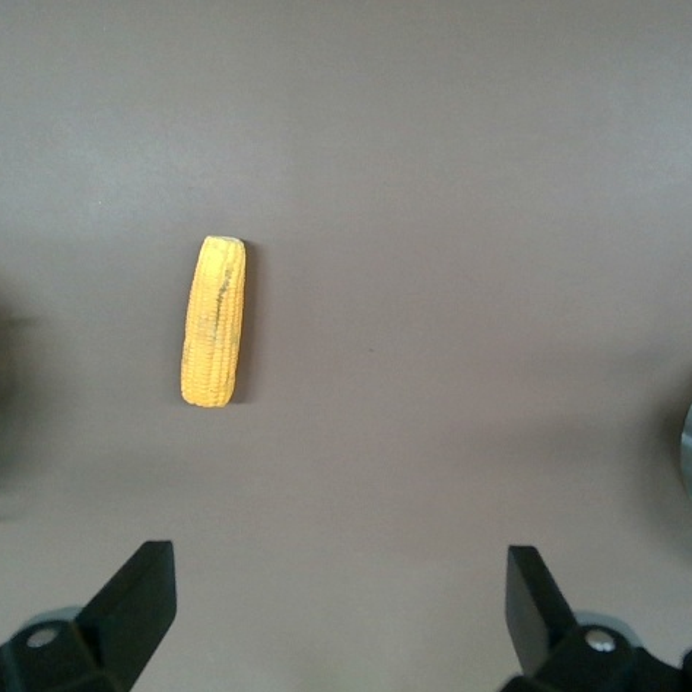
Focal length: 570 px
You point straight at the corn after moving 0.131 metres left and 0.067 metres up.
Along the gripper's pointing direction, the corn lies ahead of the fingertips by 0.336 metres.
